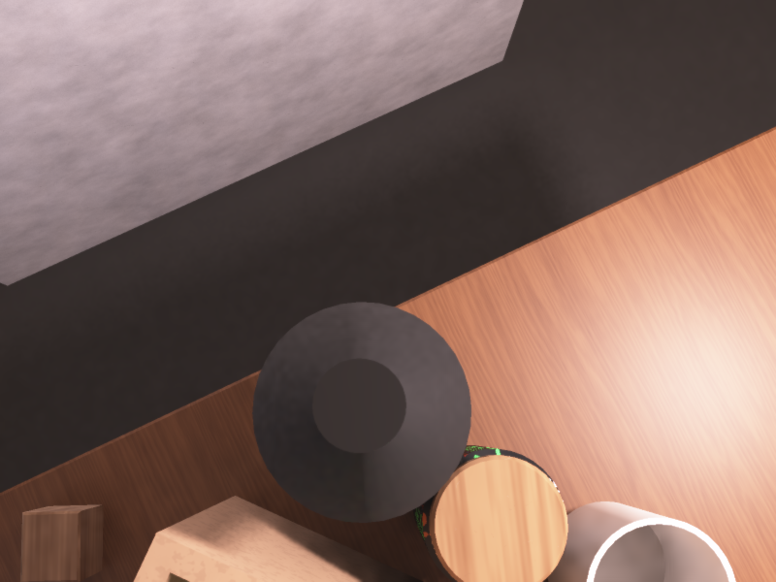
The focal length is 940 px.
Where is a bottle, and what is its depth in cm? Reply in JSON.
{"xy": [362, 412], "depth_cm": 30.0}
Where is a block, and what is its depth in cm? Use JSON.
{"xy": [61, 543], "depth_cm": 54.6}
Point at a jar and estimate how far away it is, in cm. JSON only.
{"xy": [495, 520], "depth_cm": 45.3}
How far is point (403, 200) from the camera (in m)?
1.260
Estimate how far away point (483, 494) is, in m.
0.454
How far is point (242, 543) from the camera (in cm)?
44.4
